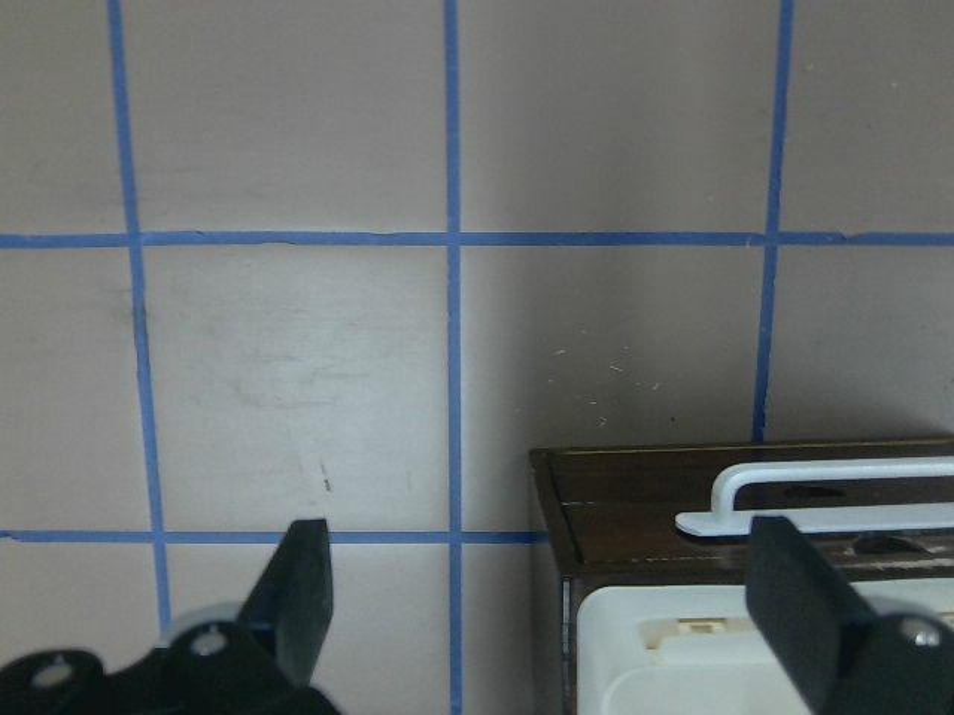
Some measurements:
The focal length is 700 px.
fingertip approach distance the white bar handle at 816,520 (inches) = 9
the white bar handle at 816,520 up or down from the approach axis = down
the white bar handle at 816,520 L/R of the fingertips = right
